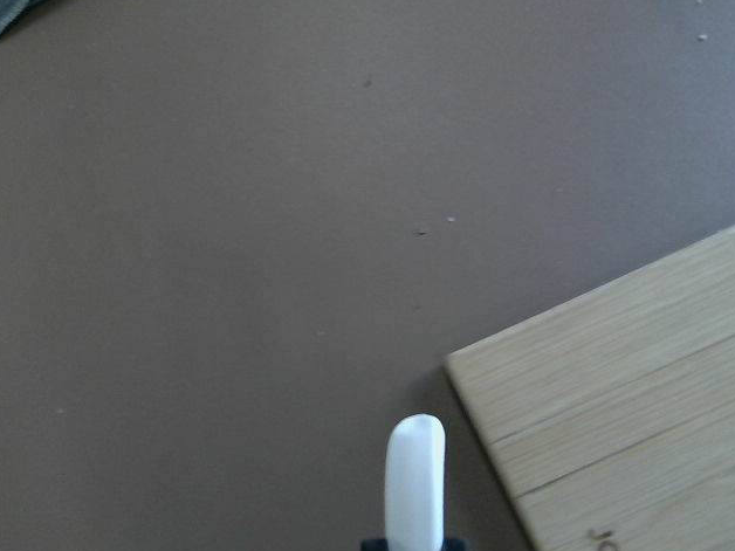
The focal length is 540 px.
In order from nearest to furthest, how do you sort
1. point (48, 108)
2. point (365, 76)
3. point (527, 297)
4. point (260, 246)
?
point (527, 297)
point (260, 246)
point (365, 76)
point (48, 108)

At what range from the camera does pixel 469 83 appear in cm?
29.7

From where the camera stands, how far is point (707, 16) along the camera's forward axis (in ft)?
0.94

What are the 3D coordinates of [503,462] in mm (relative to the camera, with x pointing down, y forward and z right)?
(77, 222, 56)

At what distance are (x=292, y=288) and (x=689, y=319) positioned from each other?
18.2cm

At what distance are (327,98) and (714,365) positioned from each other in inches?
9.10

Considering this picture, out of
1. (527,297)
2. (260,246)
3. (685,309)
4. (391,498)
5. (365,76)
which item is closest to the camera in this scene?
(391,498)

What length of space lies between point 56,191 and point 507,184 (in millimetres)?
255

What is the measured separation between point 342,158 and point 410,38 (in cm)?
8.4

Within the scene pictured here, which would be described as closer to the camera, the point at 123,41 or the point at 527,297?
the point at 527,297

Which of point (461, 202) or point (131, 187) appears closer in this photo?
point (461, 202)

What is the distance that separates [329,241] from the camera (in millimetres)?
282

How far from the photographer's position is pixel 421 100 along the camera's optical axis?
298 millimetres

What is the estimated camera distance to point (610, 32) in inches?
11.55

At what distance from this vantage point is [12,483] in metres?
0.27

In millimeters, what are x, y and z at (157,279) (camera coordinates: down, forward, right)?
(2, 289, -112)

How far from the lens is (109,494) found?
26.0 cm

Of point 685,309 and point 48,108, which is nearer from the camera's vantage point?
point 685,309

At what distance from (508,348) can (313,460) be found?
10.3 cm

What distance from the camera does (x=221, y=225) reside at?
0.963 ft

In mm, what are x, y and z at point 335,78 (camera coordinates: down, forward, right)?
(-113, 310, -18)

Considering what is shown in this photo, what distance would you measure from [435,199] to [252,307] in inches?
4.32

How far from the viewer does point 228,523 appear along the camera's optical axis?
24.9 centimetres
